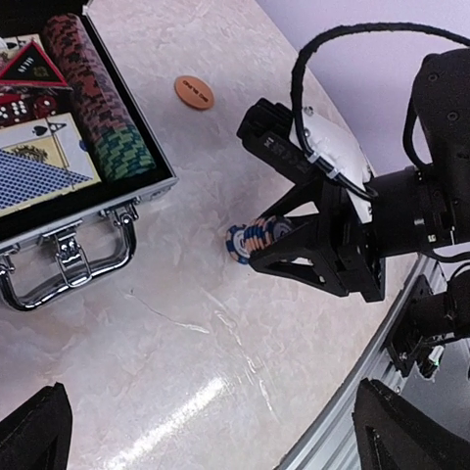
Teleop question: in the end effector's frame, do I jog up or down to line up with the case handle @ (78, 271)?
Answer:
To aim directly at the case handle @ (78, 271), the end effector must shift, in its own frame, down.
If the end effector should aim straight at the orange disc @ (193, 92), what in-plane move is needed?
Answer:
The in-plane displacement between the gripper axis and the orange disc @ (193, 92) amounts to 0.015 m to the left and 0.070 m up.
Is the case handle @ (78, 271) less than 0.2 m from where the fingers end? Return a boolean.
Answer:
True
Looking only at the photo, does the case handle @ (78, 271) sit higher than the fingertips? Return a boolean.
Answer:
True.
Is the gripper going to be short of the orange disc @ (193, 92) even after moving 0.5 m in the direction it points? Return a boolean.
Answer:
False
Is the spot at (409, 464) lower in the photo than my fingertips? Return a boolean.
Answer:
True.
